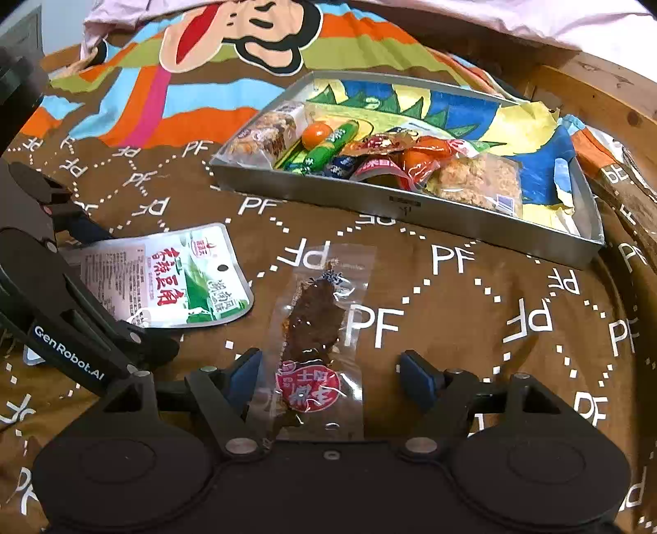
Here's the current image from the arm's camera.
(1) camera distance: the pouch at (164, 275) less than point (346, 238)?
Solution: Yep.
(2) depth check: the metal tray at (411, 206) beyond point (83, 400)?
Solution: Yep.
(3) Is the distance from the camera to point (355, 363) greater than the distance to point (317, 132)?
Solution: Nope.
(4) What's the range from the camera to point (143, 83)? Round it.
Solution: 0.34 m.
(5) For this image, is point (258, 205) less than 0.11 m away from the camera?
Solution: Nope.
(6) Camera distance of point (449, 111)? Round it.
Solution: 0.35 m.
